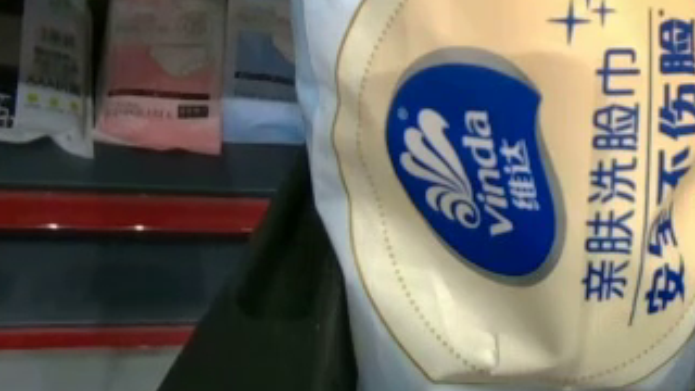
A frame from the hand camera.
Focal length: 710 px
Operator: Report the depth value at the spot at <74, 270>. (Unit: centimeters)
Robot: 105.1 cm
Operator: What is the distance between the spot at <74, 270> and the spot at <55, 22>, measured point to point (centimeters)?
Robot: 43.8 cm
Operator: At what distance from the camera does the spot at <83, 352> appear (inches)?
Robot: 43.2 in
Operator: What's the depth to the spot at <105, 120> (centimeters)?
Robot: 71.0 cm
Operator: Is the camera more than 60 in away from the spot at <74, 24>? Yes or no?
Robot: no
